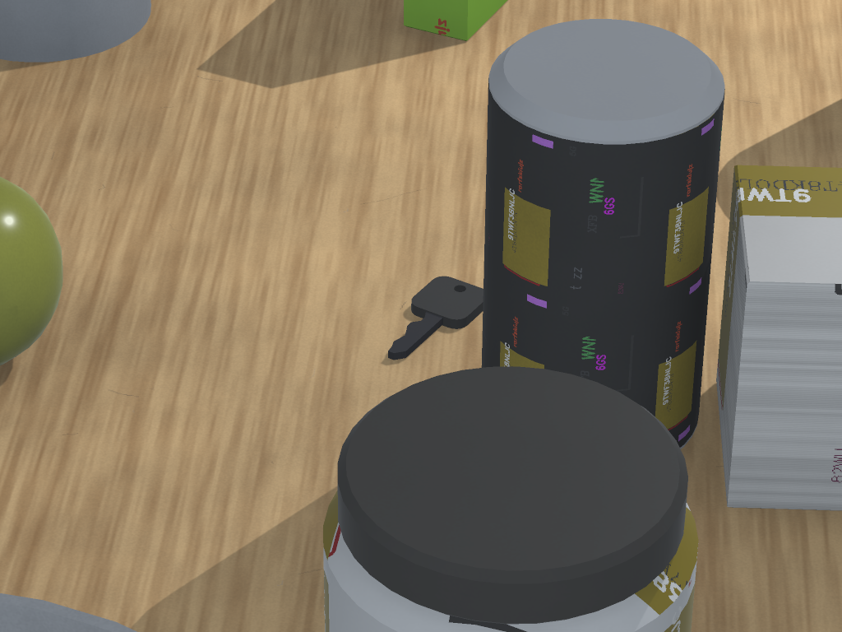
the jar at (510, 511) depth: 59.5 cm.
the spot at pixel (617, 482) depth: 60.4 cm.
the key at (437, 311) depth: 86.7 cm.
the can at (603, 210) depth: 74.5 cm.
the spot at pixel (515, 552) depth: 58.3 cm.
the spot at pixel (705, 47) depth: 102.0 cm.
